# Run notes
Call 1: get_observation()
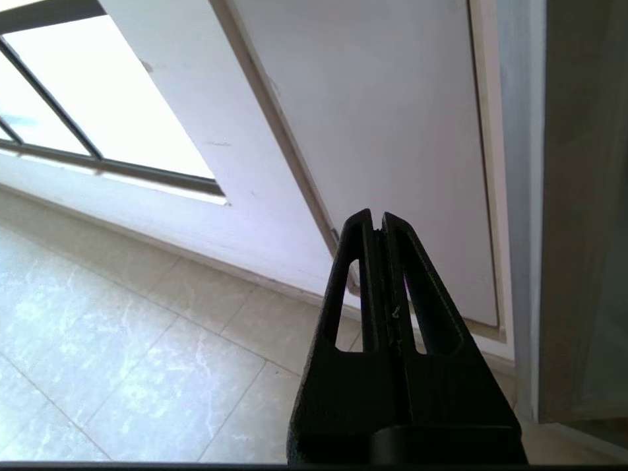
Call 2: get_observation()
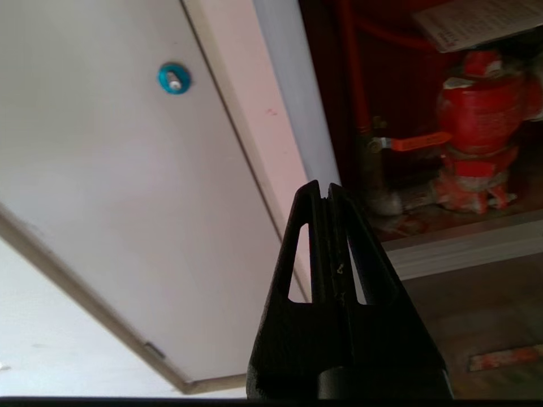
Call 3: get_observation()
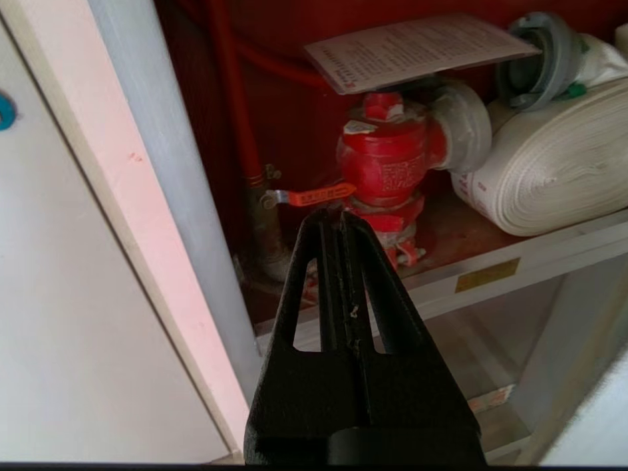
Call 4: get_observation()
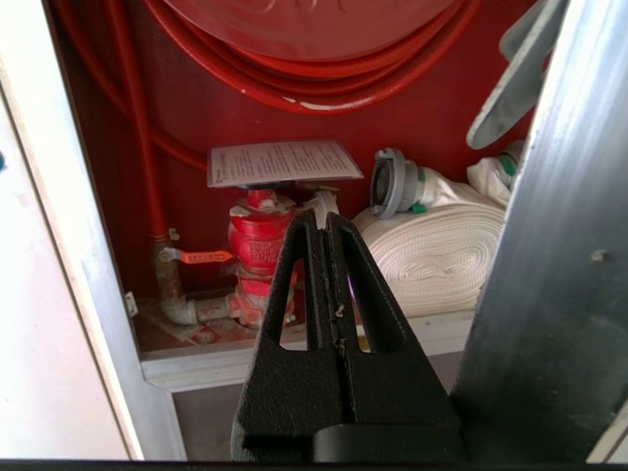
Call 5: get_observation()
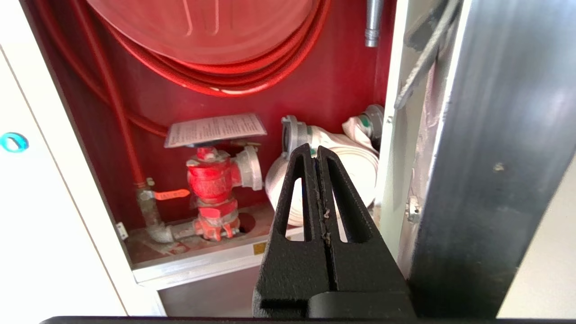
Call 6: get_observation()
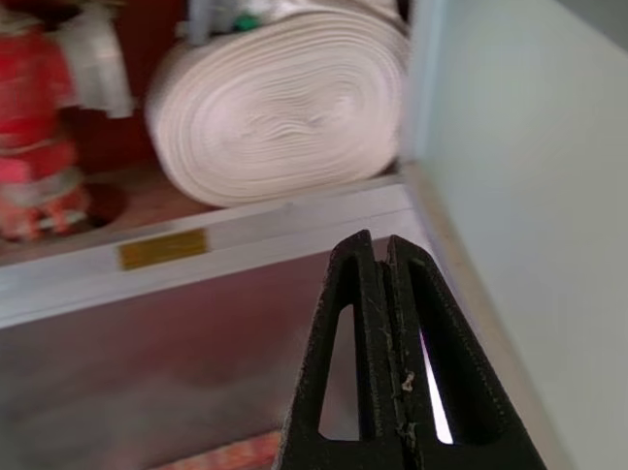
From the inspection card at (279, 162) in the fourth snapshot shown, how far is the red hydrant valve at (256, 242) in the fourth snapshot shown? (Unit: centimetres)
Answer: 12 cm
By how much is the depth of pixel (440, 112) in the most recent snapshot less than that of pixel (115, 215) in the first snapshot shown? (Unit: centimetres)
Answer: 194 cm
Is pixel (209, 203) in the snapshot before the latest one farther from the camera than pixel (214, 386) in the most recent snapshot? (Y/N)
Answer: N
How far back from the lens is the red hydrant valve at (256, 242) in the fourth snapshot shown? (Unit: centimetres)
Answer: 61 cm
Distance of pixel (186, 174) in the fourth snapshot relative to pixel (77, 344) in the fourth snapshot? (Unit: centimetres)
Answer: 47 cm
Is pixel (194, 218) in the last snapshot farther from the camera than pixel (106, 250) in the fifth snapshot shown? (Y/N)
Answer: N
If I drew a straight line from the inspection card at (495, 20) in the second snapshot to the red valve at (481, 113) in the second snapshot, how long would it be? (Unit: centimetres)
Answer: 10 cm
